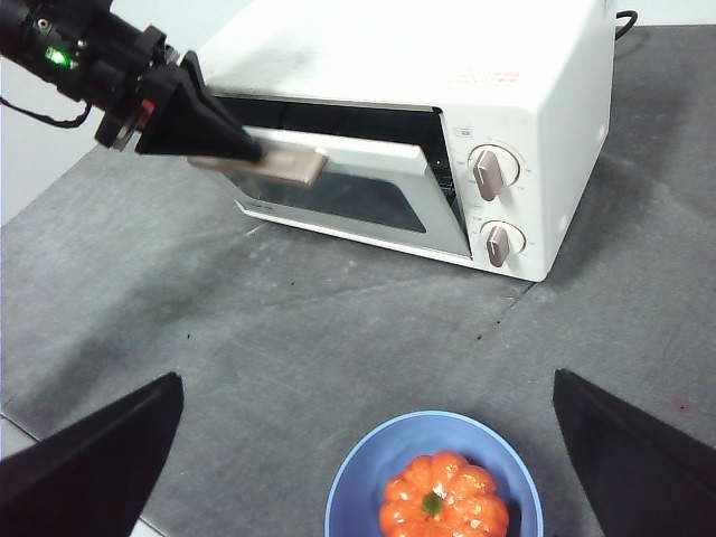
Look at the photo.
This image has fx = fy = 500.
Are my jaws positioned on the right of the blue bowl at [406, 436]?
[A] Yes
[B] No

[B]

Which way do you shift the gripper sideways to widen the gap between it and the pumpkin?
[A] left
[B] right

[A]

